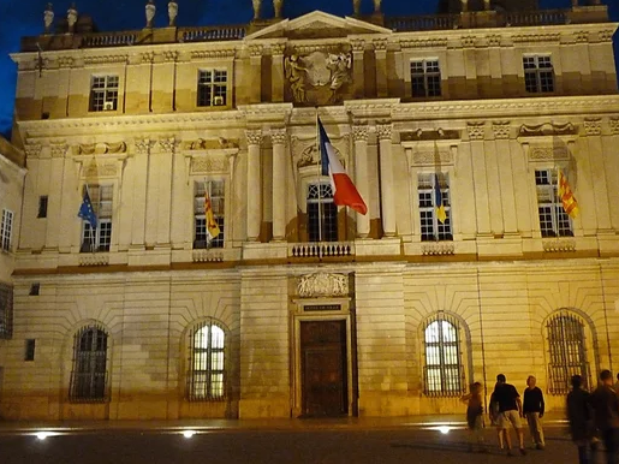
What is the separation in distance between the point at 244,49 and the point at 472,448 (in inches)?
757

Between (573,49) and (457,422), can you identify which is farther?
(573,49)

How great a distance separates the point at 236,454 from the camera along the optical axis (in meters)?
14.3

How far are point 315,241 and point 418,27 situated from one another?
10.0 metres

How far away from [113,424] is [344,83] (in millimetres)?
15457

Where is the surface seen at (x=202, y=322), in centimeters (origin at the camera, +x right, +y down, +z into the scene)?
(-411, 348, 2581)

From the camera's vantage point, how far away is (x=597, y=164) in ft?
84.5

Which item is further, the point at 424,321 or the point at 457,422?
the point at 424,321

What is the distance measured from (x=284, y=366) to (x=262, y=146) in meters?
8.55

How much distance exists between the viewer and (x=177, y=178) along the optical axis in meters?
27.0

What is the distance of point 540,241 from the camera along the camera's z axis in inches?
995

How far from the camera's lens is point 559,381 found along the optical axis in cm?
2444

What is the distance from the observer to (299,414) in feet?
79.2

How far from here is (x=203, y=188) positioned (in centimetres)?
2710

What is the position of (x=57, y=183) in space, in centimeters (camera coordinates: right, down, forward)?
(-1022, -197, 2741)

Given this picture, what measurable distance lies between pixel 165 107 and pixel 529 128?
48.1 feet

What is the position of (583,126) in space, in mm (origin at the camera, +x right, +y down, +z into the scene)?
(10704, -4107, 26202)

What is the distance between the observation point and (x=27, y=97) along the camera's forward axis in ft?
93.4

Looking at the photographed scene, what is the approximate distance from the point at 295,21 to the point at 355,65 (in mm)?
3079

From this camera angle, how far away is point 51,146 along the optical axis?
27.8 m
